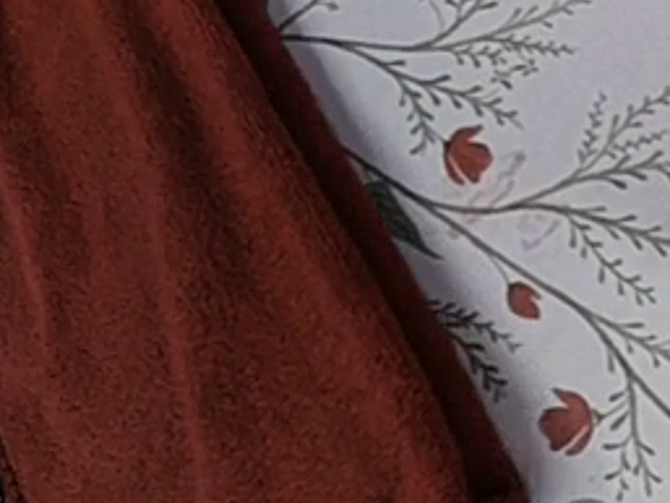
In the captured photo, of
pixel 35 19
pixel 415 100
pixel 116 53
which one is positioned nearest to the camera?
pixel 415 100

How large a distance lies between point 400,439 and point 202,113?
0.289 feet

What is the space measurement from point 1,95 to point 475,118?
154 millimetres

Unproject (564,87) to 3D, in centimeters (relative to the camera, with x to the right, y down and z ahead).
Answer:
(4.3, -3.1, 16.3)

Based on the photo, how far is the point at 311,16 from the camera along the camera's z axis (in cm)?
20.0

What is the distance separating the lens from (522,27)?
169 mm

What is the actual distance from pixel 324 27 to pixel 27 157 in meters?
0.10

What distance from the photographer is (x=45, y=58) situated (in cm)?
24.5

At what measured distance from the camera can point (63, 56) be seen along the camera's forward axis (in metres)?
0.24

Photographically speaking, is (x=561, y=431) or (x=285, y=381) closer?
(x=561, y=431)

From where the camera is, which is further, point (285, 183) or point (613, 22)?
point (285, 183)

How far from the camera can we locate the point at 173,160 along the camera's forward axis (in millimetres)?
205

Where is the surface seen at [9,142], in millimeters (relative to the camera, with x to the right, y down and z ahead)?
(-96, -33, 248)

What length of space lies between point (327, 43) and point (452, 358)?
0.08 meters

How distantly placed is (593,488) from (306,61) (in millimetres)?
112

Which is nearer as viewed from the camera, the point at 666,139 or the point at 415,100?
the point at 666,139

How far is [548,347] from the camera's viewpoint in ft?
0.53

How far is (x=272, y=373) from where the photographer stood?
0.19 metres

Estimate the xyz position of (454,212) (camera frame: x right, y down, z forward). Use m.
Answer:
(0.024, -0.008, 0.175)

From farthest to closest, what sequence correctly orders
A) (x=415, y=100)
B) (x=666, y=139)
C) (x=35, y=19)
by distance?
1. (x=35, y=19)
2. (x=415, y=100)
3. (x=666, y=139)

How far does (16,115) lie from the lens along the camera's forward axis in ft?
0.82

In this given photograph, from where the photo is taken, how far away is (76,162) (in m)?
0.23

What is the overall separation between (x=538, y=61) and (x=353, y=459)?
0.283 ft
